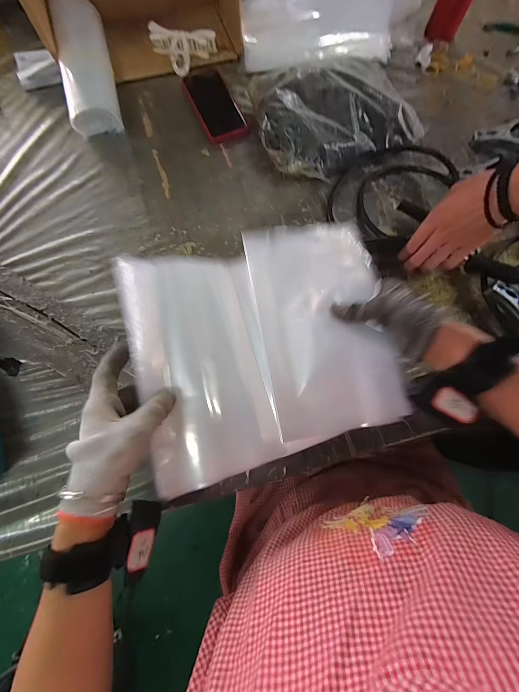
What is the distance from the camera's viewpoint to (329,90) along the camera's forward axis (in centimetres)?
49.3

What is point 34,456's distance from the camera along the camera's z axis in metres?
0.376

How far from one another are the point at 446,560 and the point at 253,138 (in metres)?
0.637

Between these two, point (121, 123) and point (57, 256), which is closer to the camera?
point (57, 256)

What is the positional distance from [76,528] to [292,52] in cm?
92.6

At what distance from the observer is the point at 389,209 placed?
1.614 ft

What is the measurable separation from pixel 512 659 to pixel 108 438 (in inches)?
11.76

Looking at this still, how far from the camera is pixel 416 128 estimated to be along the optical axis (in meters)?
0.497

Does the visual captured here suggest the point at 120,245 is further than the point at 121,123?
No

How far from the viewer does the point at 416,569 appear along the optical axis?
0.197 meters

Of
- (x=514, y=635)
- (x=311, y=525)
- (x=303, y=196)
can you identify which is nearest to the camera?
(x=514, y=635)

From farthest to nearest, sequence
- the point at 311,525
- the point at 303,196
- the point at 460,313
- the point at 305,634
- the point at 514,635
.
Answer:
the point at 303,196
the point at 460,313
the point at 311,525
the point at 305,634
the point at 514,635

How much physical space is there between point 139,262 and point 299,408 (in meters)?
0.257

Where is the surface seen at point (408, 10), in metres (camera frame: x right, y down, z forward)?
(0.313, -0.706, 0.612)

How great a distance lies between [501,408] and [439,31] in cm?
80.4

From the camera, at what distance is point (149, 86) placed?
567 mm

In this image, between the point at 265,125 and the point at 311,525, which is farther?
the point at 265,125

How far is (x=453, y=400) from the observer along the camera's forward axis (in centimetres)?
27.7

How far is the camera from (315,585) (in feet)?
0.704

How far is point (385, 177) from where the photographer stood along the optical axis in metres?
0.511

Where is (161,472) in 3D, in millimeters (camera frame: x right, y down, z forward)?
(-103, 133, 301)

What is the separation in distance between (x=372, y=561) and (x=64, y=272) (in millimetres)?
531

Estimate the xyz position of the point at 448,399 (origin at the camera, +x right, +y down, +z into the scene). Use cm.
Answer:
(18.3, 5.2, 27.9)
